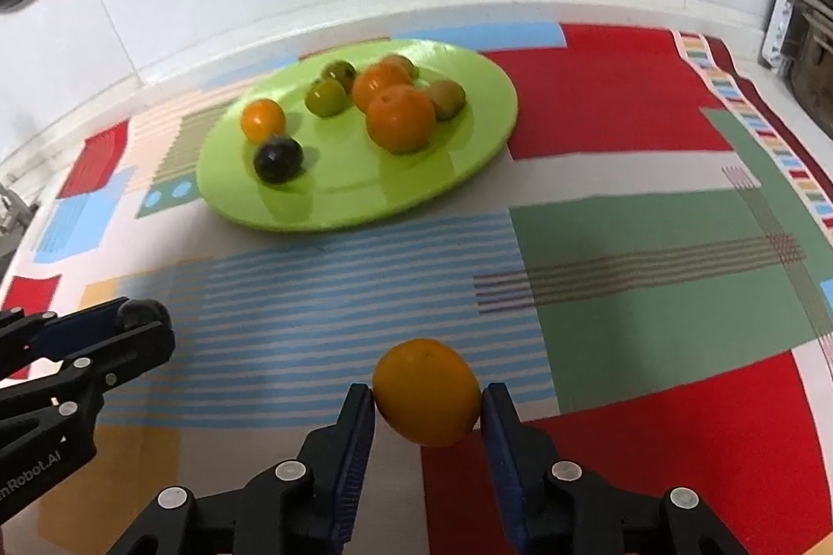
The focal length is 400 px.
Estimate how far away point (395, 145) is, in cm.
21.9
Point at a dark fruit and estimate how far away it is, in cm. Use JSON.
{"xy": [281, 156], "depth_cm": 21.5}
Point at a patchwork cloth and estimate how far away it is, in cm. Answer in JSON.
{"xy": [674, 295], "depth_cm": 16.7}
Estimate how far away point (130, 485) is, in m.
0.140
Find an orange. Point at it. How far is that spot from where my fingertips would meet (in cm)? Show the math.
Where the fingertips would meet: at (430, 397), depth ~ 12.9 cm
Orange: at (426, 390), depth ~ 11.3 cm
Ahead = object depth - fingertip depth = 11.3 - 12.9 = -1.6 cm
Right of the fingertips ~ -0.1 cm
Down from the fingertips ~ -0.7 cm
Distance = sqrt(ahead**2 + right**2 + down**2) = sqrt((-1.6)**2 + (-0.1)**2 + (-0.7)**2) = 1.7 cm
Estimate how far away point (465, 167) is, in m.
0.199
